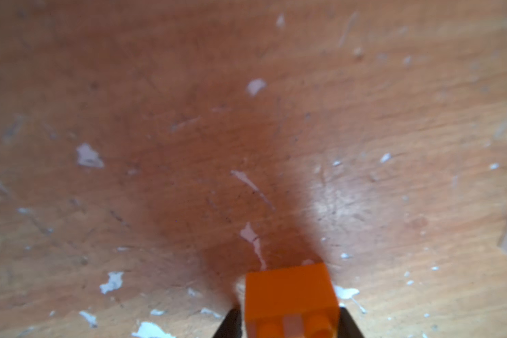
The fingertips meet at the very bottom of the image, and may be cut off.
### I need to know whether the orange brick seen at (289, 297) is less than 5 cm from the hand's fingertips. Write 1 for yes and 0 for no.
1

